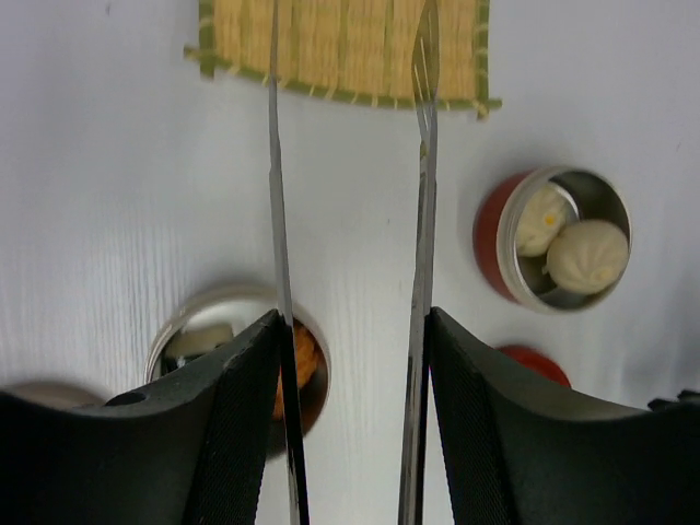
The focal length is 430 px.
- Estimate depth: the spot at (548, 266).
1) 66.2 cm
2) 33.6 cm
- 2
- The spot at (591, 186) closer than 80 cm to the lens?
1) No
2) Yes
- 2
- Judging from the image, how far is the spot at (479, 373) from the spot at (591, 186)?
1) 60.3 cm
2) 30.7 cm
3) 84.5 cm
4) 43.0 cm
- 2
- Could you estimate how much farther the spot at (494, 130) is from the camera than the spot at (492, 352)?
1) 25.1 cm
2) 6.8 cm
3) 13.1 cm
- 1
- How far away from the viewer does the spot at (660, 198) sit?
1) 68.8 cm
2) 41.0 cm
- 2
